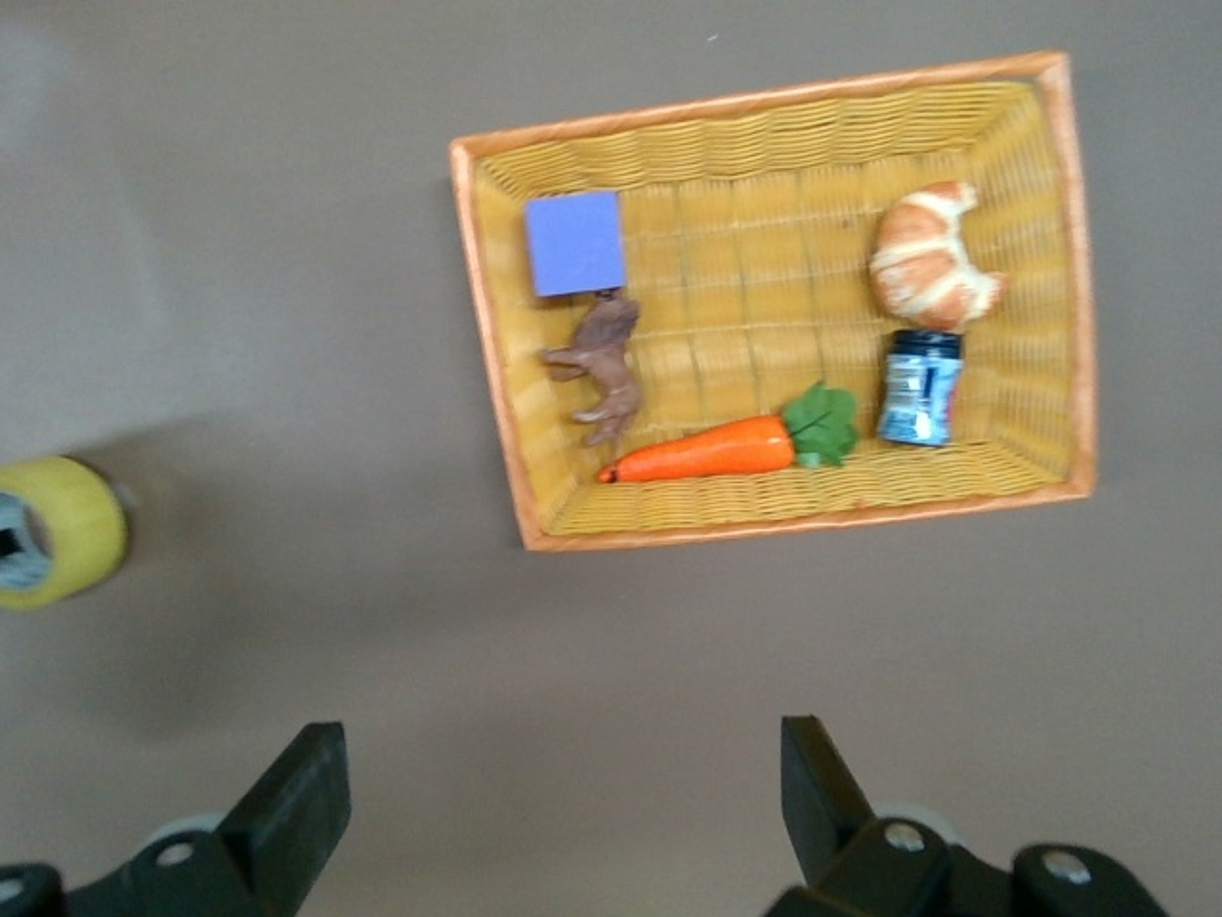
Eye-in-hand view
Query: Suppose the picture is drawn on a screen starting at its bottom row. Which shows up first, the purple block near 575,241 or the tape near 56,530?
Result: The tape.
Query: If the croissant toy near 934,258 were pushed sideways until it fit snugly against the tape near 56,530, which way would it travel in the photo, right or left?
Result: Left.
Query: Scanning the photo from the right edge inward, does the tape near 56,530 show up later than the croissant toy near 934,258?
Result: Yes.
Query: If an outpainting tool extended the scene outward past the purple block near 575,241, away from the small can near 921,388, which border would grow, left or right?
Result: Left.
